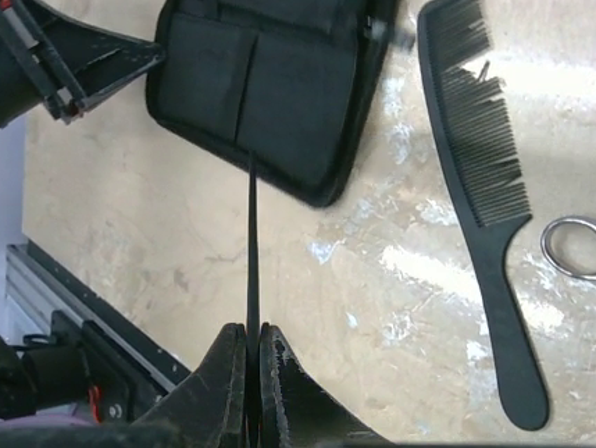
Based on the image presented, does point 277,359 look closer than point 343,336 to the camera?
Yes

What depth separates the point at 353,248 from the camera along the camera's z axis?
31.9 cm

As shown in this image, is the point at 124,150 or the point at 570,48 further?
the point at 124,150

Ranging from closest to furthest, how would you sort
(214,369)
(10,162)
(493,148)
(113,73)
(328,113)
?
(214,369), (493,148), (328,113), (113,73), (10,162)

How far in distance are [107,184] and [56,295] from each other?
190mm

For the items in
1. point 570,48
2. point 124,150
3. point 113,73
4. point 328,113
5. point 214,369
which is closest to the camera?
point 214,369

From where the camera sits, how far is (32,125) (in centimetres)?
68.9

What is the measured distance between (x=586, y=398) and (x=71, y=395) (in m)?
0.478

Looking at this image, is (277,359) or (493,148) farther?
(493,148)

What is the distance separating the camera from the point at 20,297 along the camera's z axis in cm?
74.0

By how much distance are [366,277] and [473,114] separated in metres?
0.103

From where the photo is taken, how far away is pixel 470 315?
0.268m

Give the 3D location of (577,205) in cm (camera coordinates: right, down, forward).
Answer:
(11.5, -0.7, 23.4)

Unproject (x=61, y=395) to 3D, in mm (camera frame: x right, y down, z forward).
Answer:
(-240, 174, 526)

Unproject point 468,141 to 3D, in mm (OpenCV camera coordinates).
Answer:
(80, -38, 268)

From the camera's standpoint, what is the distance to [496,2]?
25.9 cm

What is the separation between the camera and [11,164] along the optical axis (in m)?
0.737

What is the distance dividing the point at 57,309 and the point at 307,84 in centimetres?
47.1

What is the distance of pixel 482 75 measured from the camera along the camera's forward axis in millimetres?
263

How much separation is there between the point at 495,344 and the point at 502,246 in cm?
4.6

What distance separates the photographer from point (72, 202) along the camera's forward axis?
604 mm

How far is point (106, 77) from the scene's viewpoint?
416 mm

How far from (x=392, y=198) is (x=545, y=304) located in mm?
94
